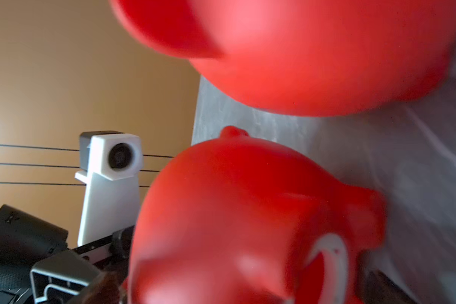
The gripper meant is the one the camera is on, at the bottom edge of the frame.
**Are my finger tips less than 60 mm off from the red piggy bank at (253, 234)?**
yes

